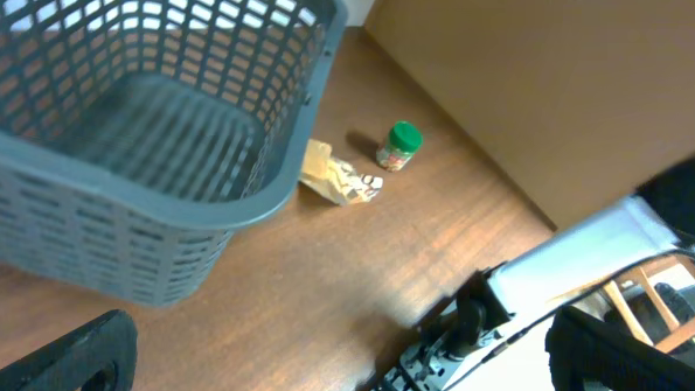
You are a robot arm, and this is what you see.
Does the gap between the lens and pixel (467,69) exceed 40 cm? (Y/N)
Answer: Y
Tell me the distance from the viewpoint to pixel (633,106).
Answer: 29.6 in
